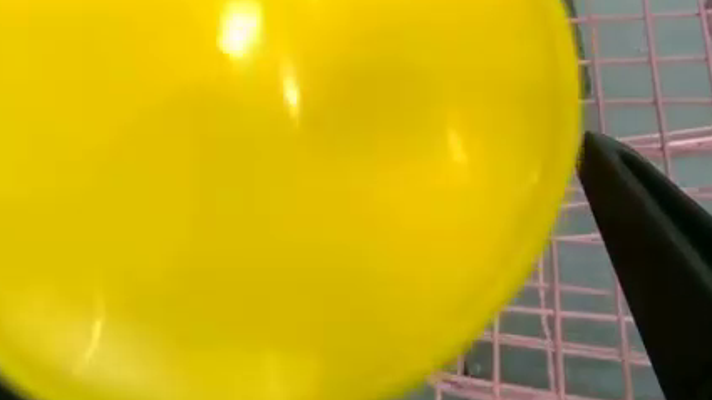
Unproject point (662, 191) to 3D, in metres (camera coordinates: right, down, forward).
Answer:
(0.054, -0.002, 0.101)

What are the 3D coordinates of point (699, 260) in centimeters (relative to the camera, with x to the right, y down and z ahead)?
(5.2, 0.9, 8.8)

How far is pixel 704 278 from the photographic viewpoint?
0.277 ft

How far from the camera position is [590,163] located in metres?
0.113

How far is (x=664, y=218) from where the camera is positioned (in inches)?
3.73

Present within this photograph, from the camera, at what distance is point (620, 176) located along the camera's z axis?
0.341 ft

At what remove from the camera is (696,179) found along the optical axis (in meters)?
0.772

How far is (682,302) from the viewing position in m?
0.088

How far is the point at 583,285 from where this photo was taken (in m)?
0.808

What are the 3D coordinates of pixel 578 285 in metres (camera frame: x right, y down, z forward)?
(0.308, 0.119, 0.797)

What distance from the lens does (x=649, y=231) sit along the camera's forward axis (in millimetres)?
96

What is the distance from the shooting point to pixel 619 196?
10.5 centimetres
